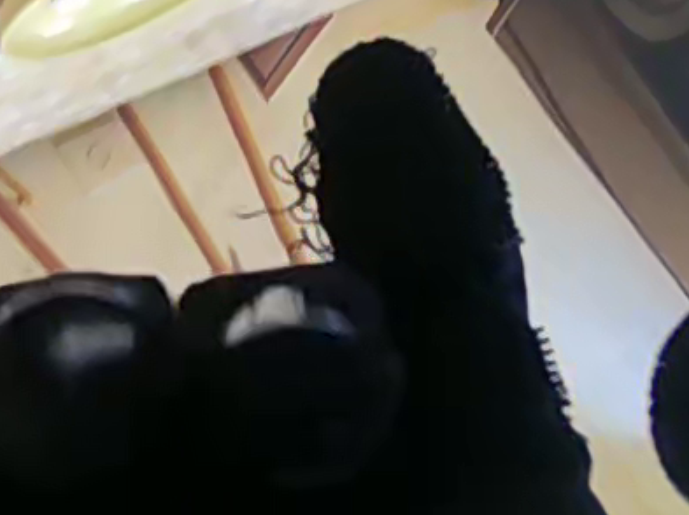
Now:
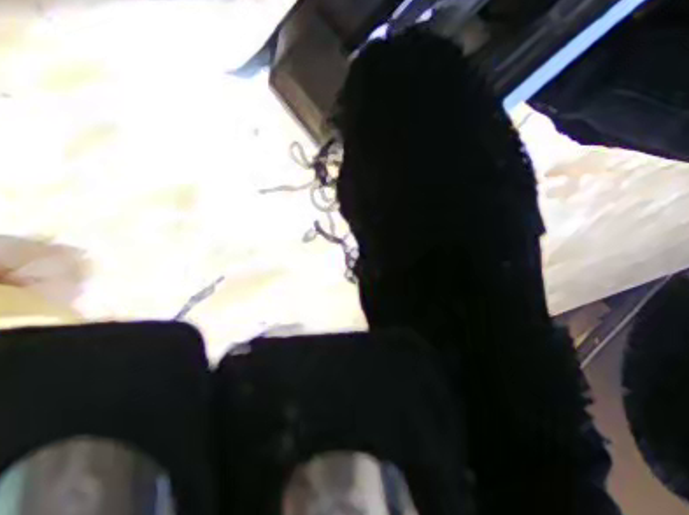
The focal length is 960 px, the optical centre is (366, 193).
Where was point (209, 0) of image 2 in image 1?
out of view
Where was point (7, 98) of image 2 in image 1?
out of view
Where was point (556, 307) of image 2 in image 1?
out of view
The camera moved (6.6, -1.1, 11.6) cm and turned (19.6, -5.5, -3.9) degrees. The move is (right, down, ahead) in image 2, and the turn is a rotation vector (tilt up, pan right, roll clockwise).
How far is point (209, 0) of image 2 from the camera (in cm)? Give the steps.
Match in image 1: out of view, so can't triangulate
Depth by eye ≈ 16.3 cm
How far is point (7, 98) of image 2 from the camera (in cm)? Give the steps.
Match in image 1: out of view, so can't triangulate
Depth by eye ≈ 16.4 cm
